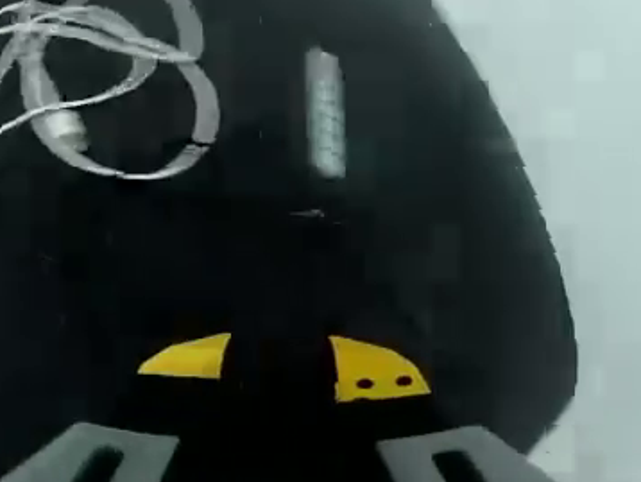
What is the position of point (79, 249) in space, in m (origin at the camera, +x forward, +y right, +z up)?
(0.185, -0.136, -0.011)

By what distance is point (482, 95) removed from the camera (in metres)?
0.480

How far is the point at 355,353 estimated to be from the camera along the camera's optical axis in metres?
0.104

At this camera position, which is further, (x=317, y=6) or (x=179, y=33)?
(x=317, y=6)

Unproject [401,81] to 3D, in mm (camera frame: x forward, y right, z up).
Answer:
(383, 93, 172)

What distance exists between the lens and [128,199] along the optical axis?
8.14 inches

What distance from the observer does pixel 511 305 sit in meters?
0.359

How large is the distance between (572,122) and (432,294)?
318 millimetres

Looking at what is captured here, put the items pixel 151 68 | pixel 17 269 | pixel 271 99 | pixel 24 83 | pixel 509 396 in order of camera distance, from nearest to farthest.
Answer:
pixel 17 269
pixel 24 83
pixel 151 68
pixel 271 99
pixel 509 396

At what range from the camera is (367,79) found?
1.158 feet

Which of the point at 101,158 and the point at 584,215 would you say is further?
the point at 584,215

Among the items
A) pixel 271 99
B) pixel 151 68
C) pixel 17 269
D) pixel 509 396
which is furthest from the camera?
pixel 509 396

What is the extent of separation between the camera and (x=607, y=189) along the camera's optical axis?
0.373 meters

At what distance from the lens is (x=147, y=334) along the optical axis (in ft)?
0.632

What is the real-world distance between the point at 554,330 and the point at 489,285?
14.8 centimetres

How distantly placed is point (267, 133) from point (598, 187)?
16.23 inches

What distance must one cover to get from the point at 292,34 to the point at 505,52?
34.2 cm

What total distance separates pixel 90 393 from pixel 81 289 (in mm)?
59

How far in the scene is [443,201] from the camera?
0.348 m

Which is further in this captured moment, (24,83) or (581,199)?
(581,199)

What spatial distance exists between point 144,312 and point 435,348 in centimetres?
22.0

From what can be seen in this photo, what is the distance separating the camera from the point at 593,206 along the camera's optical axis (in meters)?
0.393

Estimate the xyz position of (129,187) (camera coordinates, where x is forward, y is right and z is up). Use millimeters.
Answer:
(210, -117, 30)
